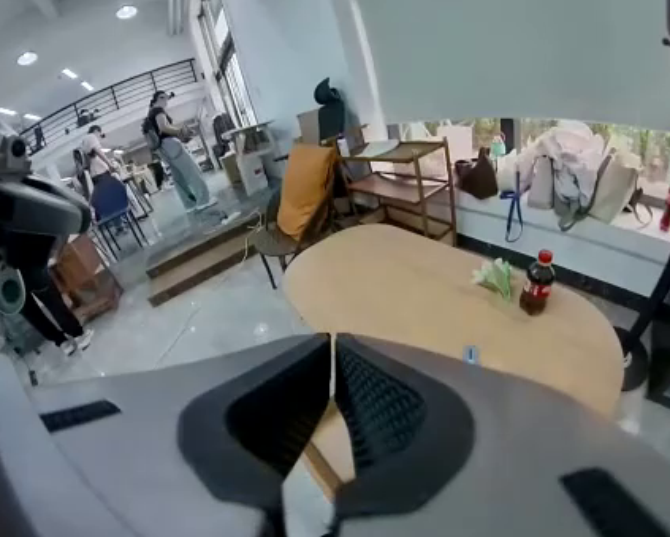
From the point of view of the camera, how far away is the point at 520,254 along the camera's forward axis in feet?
3.52

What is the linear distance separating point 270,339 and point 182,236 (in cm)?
164.7

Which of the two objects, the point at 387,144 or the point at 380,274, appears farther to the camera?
the point at 387,144

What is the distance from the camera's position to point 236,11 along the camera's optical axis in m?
1.86

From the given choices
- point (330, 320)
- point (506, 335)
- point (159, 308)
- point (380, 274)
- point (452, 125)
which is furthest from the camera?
point (159, 308)

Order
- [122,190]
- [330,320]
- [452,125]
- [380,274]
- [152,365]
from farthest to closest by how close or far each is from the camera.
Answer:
1. [122,190]
2. [452,125]
3. [152,365]
4. [380,274]
5. [330,320]

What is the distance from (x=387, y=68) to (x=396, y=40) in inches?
8.47

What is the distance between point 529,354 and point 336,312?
47.2 centimetres

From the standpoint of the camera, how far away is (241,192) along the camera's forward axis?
2.77 meters

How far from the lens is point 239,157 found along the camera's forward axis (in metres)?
2.35

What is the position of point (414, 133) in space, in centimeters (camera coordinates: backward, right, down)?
(-175.1, 68.1, -112.1)

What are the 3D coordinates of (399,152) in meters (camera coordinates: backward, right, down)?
(-1.076, 0.329, -0.570)

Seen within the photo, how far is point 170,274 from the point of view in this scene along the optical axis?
6.093ft

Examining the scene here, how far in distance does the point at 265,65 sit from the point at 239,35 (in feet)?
2.91

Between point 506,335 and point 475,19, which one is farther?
point 475,19

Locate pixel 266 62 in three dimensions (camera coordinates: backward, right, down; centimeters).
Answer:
(-201.6, -79.8, -227.8)

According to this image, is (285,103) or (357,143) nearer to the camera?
(357,143)

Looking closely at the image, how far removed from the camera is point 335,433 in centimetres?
53.4

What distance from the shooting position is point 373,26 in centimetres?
109.6

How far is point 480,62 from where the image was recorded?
80.9 centimetres

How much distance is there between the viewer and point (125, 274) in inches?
87.90

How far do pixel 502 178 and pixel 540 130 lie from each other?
0.33 metres

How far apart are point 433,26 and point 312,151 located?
1019mm
